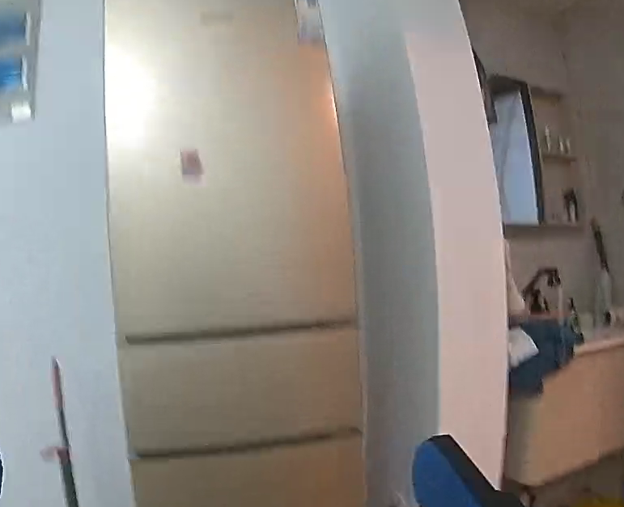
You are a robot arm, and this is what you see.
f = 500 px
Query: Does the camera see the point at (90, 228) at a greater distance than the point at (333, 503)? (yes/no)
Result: yes
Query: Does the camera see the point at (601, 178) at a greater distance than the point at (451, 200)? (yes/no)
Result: yes
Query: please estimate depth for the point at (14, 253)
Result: about 1.31 m
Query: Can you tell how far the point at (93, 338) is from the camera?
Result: about 1.37 m
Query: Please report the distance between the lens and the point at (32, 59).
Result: about 1.37 m
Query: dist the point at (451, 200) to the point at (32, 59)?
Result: about 1.36 m
